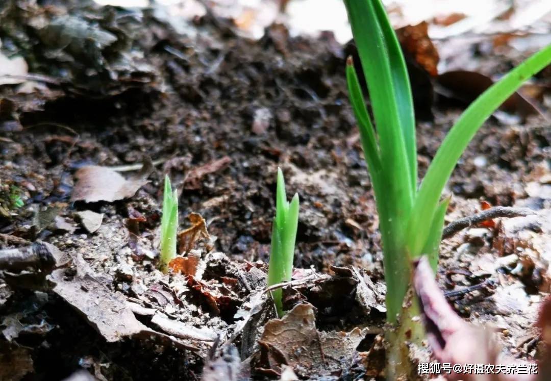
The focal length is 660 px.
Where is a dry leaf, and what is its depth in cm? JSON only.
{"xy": [476, 86], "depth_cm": 34.7}
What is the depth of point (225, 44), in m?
0.373
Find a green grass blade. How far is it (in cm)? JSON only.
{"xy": [362, 118], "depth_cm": 18.4}
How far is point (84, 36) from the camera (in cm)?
30.4
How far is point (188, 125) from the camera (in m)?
0.309
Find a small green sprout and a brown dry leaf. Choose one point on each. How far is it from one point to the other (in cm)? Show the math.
Small green sprout: pixel (282, 240), depth ≈ 19.5 cm
Brown dry leaf: pixel (106, 307), depth ≈ 18.6 cm
Difference across the image ≈ 5.3 cm
Depth difference = 19.5 - 18.6 = 0.9 cm
Total distance = sqrt(difference across the image^2 + depth difference^2) = sqrt(5.3^2 + 0.9^2) = 5.4 cm
